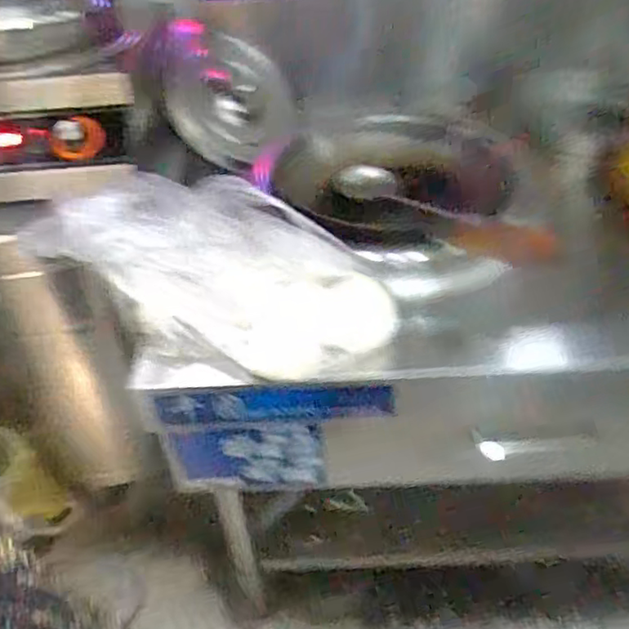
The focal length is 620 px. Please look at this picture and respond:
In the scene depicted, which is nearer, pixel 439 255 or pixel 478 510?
pixel 439 255

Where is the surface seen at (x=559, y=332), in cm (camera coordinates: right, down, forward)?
(29.4, 2.1, 74.6)

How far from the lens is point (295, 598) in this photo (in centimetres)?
126.7

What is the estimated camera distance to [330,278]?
0.72m

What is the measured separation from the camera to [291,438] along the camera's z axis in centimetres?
81.9

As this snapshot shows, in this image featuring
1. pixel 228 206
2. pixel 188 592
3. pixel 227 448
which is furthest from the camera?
pixel 188 592

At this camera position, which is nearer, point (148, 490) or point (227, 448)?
point (227, 448)

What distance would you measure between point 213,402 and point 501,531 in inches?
28.82

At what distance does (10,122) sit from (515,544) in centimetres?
112.8

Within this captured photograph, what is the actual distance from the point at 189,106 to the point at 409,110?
39.6cm

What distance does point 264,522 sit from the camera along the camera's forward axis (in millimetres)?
1214

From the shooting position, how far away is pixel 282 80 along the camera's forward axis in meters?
1.14

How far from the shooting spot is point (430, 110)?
1068mm

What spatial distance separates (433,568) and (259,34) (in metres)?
1.07

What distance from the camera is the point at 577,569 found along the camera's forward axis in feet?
3.82

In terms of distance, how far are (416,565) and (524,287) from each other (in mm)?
669

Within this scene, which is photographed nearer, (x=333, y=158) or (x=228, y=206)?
(x=228, y=206)

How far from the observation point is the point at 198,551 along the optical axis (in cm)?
132.5

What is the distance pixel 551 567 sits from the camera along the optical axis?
1.19 m

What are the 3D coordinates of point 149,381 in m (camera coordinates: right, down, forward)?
(-0.189, 0.076, 0.707)

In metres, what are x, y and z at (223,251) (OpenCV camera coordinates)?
(-0.099, -0.069, 0.671)

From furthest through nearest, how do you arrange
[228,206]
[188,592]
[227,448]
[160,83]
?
[188,592] > [160,83] > [227,448] > [228,206]

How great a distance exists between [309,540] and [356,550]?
0.311 ft
